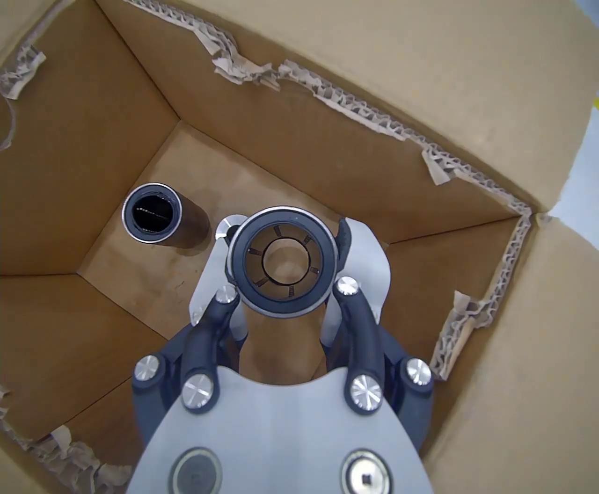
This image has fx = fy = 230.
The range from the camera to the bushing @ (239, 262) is 9.7 centimetres.
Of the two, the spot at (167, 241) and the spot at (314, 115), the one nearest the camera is the spot at (314, 115).
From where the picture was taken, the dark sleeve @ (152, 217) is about 19.9 centimetres away.
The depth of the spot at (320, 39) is 9.8 centimetres.
